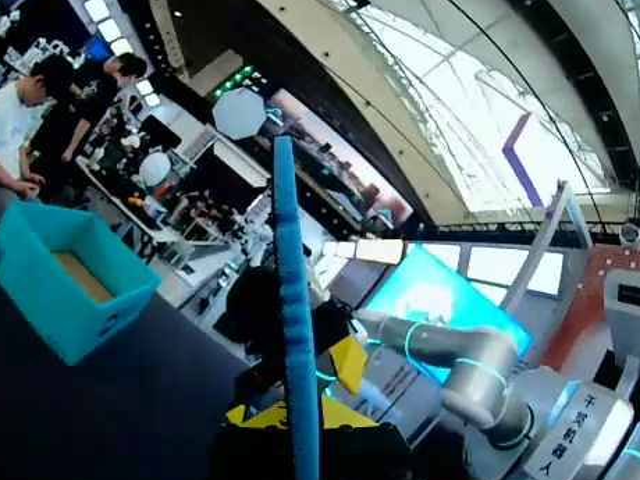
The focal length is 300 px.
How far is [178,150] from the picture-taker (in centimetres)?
607.5

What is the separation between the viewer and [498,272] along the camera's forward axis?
130.42 inches

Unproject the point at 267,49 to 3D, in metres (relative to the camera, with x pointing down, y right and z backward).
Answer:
(-4.404, -1.131, -5.628)

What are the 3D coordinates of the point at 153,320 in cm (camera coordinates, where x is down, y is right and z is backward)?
(22.7, -50.1, -75.9)

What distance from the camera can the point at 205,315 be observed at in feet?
6.61

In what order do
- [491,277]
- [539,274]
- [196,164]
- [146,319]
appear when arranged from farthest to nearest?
1. [196,164]
2. [491,277]
3. [539,274]
4. [146,319]

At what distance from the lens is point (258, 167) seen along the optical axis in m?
6.72

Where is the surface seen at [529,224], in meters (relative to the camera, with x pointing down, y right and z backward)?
(-0.425, 3.760, -4.347)

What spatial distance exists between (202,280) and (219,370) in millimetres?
2314

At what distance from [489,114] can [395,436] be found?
17.564ft

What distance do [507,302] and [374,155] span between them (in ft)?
17.02

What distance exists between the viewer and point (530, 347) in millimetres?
2196

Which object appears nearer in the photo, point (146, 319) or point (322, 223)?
point (146, 319)

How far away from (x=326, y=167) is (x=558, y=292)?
5.55 meters

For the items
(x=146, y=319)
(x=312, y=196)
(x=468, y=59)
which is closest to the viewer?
(x=146, y=319)

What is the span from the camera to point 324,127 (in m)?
6.69

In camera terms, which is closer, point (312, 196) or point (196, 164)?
point (196, 164)

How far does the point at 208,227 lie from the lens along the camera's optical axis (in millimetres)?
5498

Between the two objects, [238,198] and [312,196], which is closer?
[238,198]

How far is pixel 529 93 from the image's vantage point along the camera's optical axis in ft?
10.60

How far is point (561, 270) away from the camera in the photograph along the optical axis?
2370mm

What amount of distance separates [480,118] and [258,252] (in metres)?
4.25

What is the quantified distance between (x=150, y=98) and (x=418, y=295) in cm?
746.9
